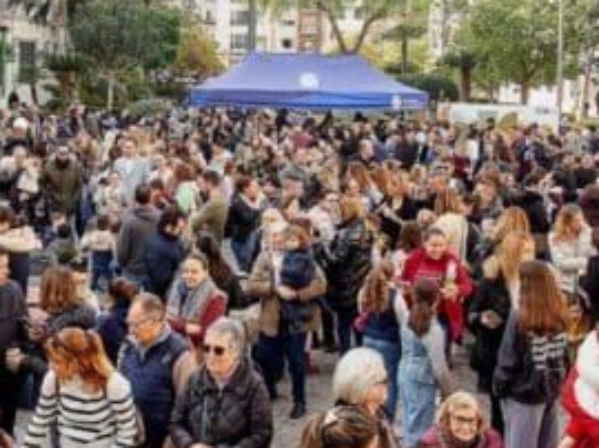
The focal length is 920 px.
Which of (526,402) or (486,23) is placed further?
(486,23)

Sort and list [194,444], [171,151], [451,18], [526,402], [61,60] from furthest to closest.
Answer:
[451,18] → [61,60] → [171,151] → [526,402] → [194,444]

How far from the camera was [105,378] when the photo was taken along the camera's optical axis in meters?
4.61

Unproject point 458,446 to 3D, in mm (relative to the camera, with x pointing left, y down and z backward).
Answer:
(-710, 1001, -4338)

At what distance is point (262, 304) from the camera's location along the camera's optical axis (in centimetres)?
761

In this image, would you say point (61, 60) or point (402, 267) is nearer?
point (402, 267)

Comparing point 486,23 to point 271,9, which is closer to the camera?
point 486,23

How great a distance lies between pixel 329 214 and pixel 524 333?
11.6ft

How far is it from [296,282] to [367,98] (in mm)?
8884

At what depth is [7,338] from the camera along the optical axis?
5.50 metres

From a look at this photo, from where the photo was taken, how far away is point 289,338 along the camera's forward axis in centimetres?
770

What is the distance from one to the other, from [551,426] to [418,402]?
2.69 feet

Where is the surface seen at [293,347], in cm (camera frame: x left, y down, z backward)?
(6, 100, -767)

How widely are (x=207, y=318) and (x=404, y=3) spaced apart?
51.2 meters

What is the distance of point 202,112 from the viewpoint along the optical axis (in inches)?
1181

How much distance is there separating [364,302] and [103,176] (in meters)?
7.12

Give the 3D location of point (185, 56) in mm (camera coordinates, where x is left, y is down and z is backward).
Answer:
(7188, -10518, -56573)

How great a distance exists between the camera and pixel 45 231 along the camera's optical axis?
45.2ft

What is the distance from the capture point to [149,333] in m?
5.00

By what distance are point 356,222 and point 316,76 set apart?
837 cm

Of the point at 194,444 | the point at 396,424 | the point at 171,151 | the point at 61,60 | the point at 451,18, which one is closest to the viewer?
the point at 194,444

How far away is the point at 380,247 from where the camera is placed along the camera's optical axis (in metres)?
8.48

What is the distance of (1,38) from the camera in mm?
36097
